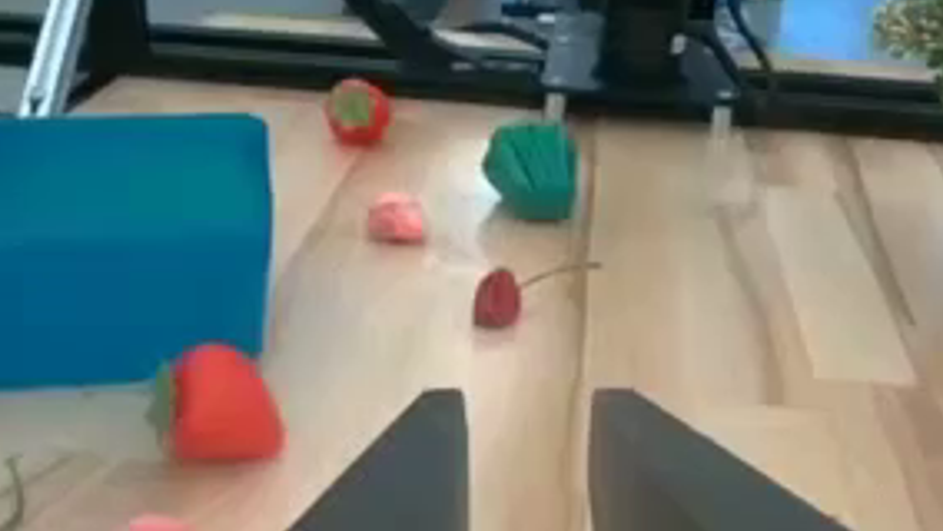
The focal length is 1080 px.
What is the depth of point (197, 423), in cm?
35.4
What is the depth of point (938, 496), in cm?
36.8
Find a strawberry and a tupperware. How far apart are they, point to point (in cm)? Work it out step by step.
Strawberry: pixel (217, 406), depth ≈ 35.6 cm
Tupperware: pixel (18, 240), depth ≈ 36.2 cm
Difference across the image ≈ 8.8 cm
Depth difference = 36.2 - 35.6 = 0.6 cm
Distance = √(difference across the image² + depth difference²) = √(8.8² + 0.6²) = 8.8 cm
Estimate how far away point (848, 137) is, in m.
0.692
